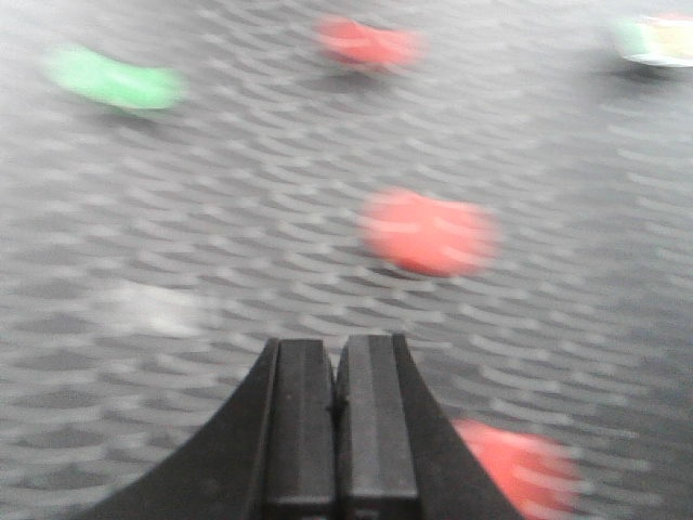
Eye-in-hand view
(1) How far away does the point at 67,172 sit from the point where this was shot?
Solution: Its depth is about 26.7 centimeters.
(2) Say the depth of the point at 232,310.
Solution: I'd estimate 25.1 centimeters.
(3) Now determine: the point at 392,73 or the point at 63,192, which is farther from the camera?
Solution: That would be the point at 392,73.
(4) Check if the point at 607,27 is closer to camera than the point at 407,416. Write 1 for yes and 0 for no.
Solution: 0
